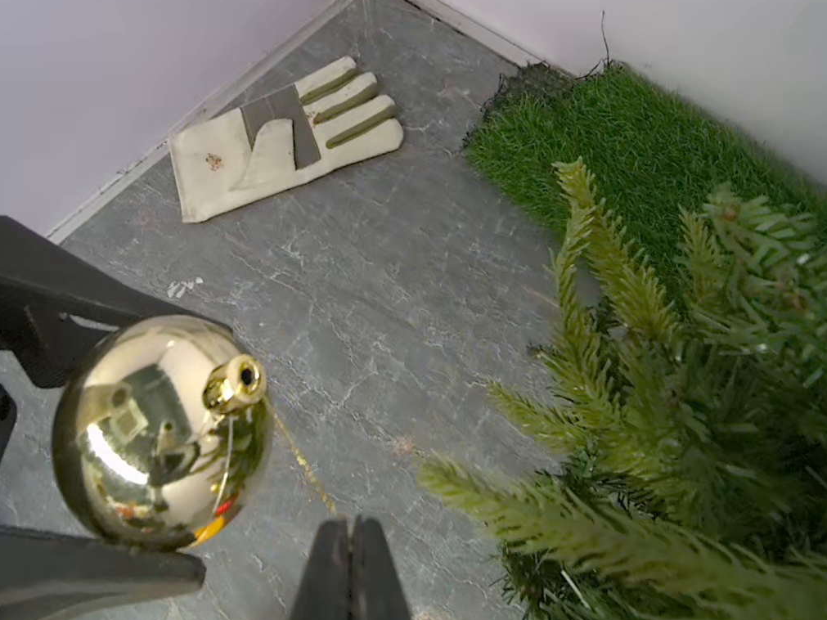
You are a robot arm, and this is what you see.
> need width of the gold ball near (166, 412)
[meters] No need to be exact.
A grasp on the gold ball near (166, 412) requires a jaw opening of about 0.05 meters.
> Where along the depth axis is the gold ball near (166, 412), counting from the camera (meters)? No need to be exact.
Seen from the camera, the gold ball near (166, 412) lies at a depth of 0.13 meters.
